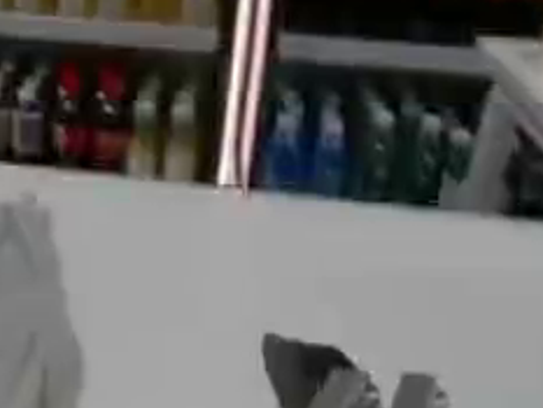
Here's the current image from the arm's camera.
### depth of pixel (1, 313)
44.3 cm

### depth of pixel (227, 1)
127.3 cm

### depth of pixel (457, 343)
49.5 cm

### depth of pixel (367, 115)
142.3 cm

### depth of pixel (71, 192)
59.3 cm

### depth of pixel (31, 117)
135.2 cm

